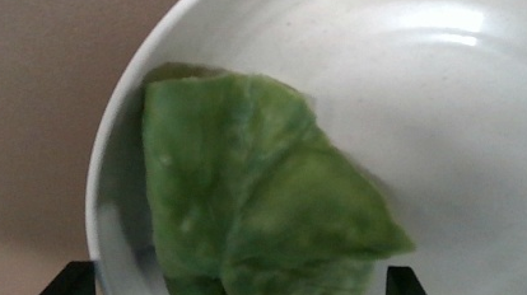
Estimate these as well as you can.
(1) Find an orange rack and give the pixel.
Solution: not visible
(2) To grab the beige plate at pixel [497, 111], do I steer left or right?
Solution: right
